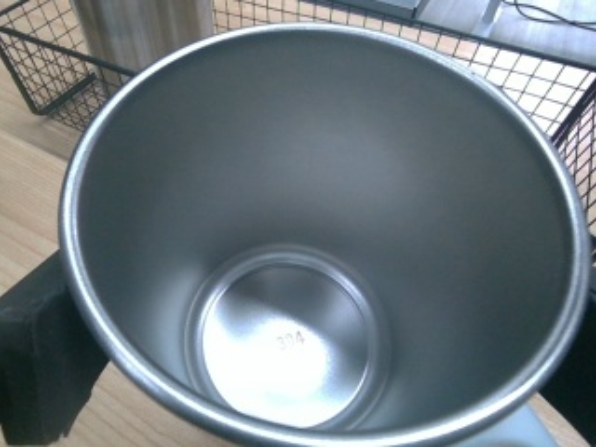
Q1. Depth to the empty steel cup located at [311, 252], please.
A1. 13 cm

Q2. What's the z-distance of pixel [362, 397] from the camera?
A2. 10 cm

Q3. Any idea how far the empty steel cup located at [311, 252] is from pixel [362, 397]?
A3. 5 cm

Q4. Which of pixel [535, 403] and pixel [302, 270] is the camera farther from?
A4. Pixel [535, 403]

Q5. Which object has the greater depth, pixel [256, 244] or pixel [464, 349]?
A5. Pixel [256, 244]

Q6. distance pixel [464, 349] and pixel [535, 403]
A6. 16 cm

